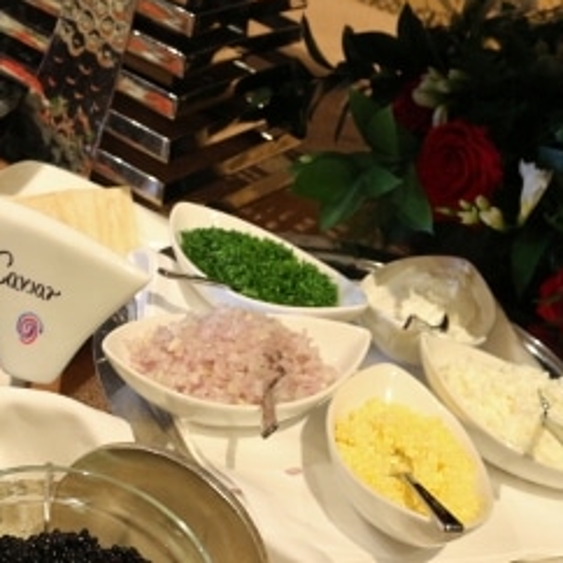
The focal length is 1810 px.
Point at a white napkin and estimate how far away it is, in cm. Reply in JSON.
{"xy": [350, 538], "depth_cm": 108.0}
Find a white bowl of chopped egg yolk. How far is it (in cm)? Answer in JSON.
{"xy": [401, 445], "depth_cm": 110.7}
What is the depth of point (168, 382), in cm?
110.4
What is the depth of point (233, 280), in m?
1.217
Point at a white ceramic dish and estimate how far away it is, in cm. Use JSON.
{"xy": [240, 417], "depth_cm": 109.8}
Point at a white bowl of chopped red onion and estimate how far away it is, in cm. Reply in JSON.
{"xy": [236, 364], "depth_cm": 111.2}
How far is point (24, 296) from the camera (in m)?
1.048
